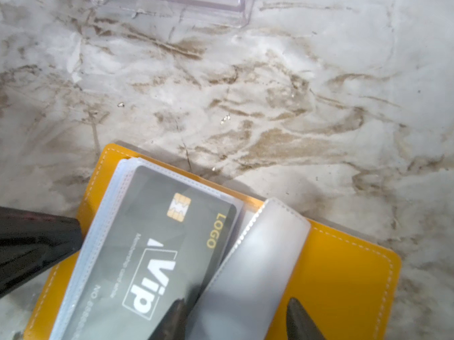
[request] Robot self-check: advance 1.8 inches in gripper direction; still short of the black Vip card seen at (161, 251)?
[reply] No
